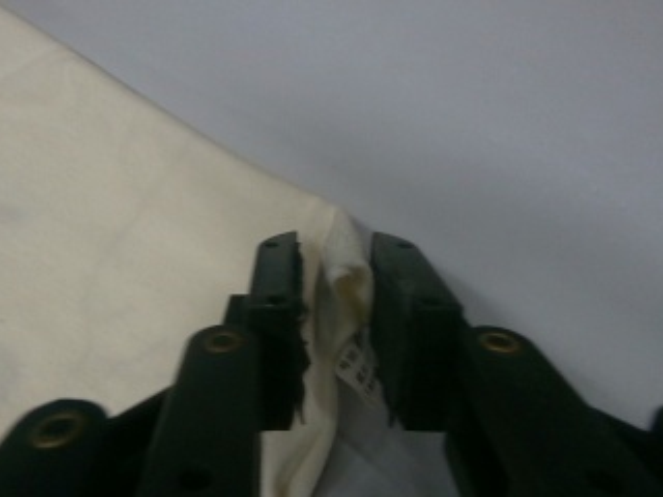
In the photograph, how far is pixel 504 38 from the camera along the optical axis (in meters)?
0.16

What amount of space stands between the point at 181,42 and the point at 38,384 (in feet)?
0.41

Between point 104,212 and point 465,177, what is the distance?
108mm

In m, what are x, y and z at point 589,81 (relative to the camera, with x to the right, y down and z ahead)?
(0.081, -0.053, 0.150)

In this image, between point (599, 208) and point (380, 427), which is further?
point (599, 208)

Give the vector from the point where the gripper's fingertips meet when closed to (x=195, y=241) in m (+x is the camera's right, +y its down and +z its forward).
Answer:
(-0.037, -0.008, 0.014)

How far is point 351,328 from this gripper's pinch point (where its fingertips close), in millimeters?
24

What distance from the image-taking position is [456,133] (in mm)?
142

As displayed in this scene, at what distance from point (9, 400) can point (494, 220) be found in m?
0.14

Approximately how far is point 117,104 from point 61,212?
1.72 inches

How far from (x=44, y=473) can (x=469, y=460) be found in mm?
56

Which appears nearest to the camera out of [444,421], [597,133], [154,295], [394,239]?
[444,421]

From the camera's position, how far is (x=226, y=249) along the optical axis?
125 millimetres

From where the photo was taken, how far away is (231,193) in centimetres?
13.3

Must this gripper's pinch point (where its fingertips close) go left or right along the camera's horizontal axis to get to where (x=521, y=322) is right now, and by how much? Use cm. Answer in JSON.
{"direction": "right", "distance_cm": 4.9}

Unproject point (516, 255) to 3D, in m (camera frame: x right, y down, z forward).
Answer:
(0.049, 0.002, 0.125)

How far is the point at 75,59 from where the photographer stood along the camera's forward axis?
15.9 cm

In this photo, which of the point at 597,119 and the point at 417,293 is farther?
the point at 597,119

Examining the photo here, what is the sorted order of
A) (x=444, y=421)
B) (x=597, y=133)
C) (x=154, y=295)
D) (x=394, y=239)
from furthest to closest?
(x=597, y=133) > (x=154, y=295) > (x=394, y=239) > (x=444, y=421)

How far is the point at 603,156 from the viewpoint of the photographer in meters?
0.14

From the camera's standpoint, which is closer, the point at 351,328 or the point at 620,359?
the point at 351,328

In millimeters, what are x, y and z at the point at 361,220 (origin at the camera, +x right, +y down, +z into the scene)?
(8, -8, 129)

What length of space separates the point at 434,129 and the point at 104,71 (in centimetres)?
11.8

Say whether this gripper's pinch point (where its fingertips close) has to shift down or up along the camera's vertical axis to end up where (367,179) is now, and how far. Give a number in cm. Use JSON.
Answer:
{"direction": "up", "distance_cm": 2.7}

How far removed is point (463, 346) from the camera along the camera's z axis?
0.07 metres

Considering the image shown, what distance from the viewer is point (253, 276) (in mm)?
83

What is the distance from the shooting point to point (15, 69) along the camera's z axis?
158mm
